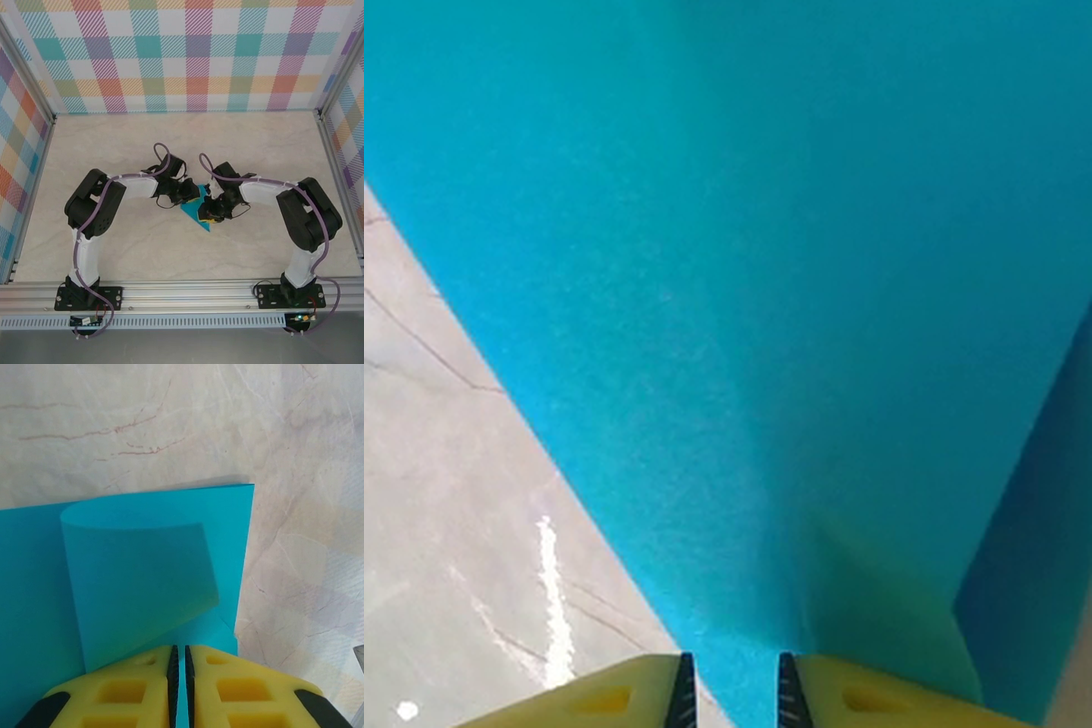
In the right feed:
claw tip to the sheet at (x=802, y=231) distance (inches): 2.0
